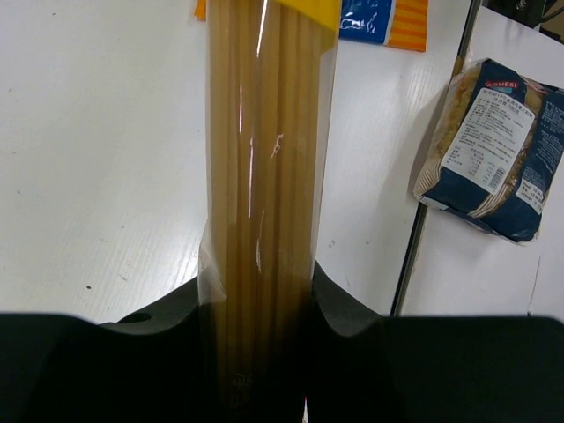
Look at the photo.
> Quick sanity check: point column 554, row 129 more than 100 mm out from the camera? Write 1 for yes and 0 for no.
1
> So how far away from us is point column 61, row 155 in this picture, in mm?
Roughly 340 mm.
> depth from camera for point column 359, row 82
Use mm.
Roughly 401 mm.
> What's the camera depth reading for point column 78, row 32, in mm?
Roughly 359 mm.
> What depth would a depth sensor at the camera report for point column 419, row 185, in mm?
Roughly 359 mm.
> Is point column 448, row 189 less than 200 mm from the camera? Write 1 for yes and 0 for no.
0
